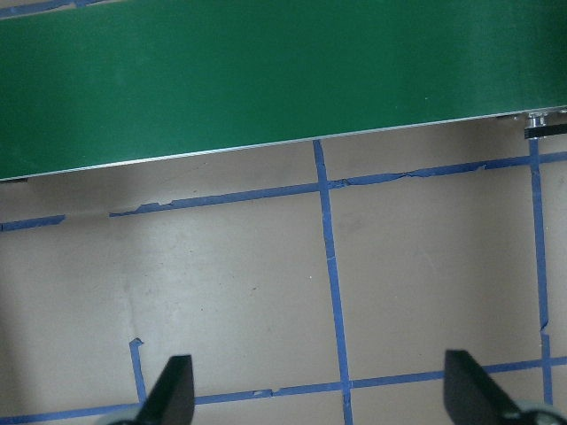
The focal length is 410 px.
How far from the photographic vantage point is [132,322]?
0.488 metres

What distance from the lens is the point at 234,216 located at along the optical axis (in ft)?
1.551

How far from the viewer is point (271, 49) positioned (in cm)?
38.4

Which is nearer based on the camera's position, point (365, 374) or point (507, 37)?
point (507, 37)

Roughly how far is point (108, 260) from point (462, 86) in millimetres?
424

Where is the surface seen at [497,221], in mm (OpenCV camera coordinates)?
(240, 11, 467)

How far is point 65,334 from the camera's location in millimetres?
491

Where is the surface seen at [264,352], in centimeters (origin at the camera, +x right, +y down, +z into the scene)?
(-2.7, 16.8, 48.8)

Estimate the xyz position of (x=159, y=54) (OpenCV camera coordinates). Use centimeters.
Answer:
(-12.0, -14.8, 38.5)

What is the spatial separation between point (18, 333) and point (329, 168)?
0.422 meters

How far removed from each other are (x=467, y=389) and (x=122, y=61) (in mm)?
388

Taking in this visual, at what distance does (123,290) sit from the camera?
0.484 m

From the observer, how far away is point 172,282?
48.2 centimetres

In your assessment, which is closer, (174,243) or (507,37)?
(507,37)

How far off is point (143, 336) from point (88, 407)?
117 millimetres

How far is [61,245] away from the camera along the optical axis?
0.480 m

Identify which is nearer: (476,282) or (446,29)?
(446,29)

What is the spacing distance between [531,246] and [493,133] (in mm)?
138

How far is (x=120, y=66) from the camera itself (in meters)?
0.386

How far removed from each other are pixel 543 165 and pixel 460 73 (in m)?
0.167

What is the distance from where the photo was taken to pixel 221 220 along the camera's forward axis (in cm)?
47.4
